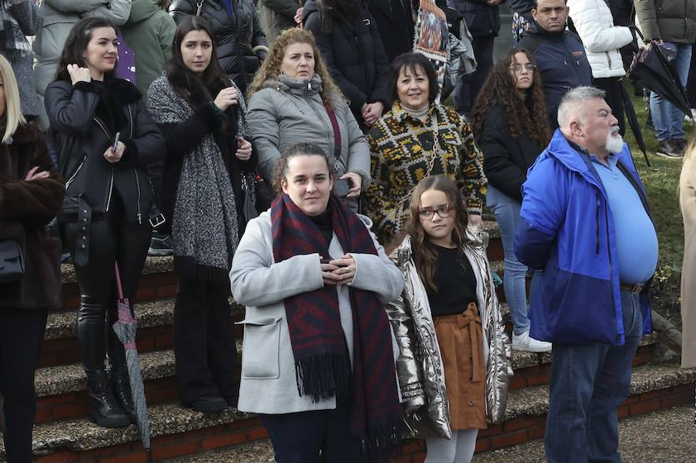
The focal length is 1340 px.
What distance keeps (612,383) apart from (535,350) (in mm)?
1666

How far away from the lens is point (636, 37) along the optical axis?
38.4 feet

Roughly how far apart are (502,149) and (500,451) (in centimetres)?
188

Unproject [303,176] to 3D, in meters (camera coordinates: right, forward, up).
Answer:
(-0.18, 5.47, 0.23)

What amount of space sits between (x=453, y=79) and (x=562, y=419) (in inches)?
176

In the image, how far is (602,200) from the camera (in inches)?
252

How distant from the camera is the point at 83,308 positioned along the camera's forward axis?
6389mm

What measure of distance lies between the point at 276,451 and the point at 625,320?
2057 millimetres

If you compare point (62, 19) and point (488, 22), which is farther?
point (488, 22)

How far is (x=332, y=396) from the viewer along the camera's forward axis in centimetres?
530

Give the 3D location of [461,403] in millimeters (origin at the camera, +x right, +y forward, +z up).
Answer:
(488, 5831, -744)

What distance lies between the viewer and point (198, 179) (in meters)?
6.78

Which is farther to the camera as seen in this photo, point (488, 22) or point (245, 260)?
point (488, 22)

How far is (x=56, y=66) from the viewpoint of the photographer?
24.7ft

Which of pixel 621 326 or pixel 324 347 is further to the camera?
pixel 621 326

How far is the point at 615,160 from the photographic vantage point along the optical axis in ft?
22.0

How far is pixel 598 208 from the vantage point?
640 cm

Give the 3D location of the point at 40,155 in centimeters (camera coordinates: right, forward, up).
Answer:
(-136, 587, 34)

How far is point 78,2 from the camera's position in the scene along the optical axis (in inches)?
294

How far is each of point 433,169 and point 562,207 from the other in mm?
1319

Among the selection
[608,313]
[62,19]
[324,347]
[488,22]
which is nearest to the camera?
[324,347]

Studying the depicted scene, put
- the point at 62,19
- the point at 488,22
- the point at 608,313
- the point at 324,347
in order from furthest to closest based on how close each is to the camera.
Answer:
1. the point at 488,22
2. the point at 62,19
3. the point at 608,313
4. the point at 324,347

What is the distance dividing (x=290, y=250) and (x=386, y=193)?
2.33 m
